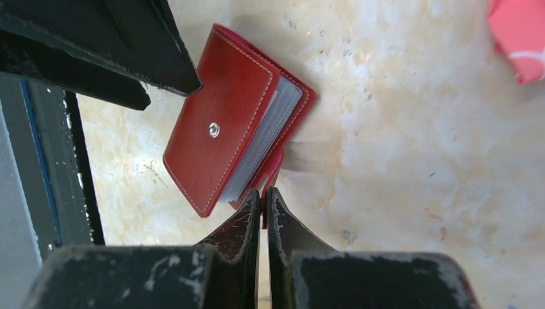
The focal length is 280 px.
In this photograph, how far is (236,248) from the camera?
7.4 cm

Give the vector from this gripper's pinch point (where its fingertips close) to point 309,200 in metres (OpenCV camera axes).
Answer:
(0.029, 0.010, 0.041)

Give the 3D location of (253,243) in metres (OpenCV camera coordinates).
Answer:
(-0.006, 0.025, 0.080)

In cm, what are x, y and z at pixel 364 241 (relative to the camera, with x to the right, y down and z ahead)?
(6.0, 5.5, 18.0)

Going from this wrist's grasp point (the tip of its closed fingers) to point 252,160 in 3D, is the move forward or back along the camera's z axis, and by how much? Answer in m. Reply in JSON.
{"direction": "forward", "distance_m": 0.023}

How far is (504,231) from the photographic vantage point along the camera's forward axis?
146 millimetres

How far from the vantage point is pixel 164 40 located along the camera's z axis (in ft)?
0.422

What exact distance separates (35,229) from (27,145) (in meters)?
0.116

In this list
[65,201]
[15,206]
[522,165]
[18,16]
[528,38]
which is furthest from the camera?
[15,206]

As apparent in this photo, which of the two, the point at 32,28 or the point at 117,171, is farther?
the point at 117,171

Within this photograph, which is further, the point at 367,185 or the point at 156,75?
the point at 367,185

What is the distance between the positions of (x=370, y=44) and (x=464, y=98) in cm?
5.6

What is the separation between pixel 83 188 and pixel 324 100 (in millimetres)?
284

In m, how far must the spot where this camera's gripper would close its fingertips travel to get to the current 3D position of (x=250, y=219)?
0.050

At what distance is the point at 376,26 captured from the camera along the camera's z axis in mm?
150

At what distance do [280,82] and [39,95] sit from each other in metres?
0.298

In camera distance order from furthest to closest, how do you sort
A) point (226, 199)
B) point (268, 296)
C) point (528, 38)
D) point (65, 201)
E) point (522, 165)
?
point (65, 201), point (268, 296), point (226, 199), point (522, 165), point (528, 38)

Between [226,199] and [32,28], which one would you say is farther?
[226,199]

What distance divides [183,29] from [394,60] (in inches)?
5.85

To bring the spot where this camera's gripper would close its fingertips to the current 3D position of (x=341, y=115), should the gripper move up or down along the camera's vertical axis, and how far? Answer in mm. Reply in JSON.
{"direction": "up", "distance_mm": 45}

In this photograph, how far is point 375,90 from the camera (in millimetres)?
158

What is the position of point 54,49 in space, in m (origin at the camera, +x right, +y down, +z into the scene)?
(-0.134, -0.065, 0.168)

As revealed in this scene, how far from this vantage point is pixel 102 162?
0.917 ft

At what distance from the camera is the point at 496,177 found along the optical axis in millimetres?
142

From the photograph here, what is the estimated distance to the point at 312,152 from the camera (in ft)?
0.597

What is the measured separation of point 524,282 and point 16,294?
0.634 metres

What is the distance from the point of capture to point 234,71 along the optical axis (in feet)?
0.506
